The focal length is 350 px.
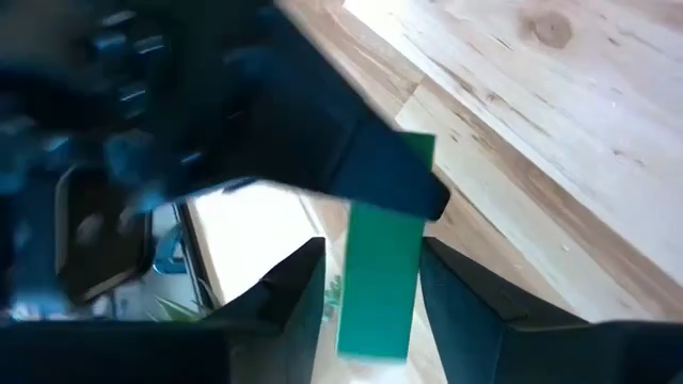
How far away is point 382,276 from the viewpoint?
0.105 m

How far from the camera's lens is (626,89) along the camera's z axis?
0.180 m

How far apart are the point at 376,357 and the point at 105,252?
0.100 metres

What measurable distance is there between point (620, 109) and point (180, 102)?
0.213 metres

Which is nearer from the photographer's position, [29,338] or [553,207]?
[29,338]

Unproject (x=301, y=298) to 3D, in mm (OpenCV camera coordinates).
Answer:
(-9, 21, 70)

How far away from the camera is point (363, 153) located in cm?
9.0

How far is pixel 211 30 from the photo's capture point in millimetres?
76

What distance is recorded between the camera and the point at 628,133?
7.02 inches

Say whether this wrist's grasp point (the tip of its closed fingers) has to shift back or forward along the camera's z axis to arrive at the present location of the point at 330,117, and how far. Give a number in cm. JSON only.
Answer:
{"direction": "back", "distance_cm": 2.2}

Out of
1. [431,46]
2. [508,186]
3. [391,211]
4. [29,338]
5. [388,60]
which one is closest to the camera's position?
[29,338]

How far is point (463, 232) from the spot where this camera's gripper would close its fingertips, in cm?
14.8

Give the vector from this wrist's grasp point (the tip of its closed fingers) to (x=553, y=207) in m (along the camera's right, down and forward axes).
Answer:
(0.112, -0.012, 0.090)

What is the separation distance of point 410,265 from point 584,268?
139 mm

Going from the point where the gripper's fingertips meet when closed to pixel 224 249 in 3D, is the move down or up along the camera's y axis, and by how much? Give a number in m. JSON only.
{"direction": "down", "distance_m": 0.058}

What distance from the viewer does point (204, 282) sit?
515mm

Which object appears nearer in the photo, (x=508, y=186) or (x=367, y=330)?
(x=367, y=330)

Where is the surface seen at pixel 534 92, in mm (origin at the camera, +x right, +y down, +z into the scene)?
(119, -64, 214)

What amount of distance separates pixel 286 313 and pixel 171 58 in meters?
0.058

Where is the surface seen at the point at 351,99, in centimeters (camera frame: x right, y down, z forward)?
(0.2, -2.4, 8.7)

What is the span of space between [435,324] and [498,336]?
3.0 cm

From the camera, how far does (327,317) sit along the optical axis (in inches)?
12.66

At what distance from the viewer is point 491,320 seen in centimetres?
6.3

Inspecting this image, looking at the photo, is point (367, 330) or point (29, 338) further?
point (367, 330)

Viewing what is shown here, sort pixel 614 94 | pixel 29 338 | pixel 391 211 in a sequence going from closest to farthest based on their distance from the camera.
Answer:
pixel 29 338 < pixel 391 211 < pixel 614 94

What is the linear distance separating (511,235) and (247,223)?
33.3 centimetres

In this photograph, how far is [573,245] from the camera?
0.624 feet
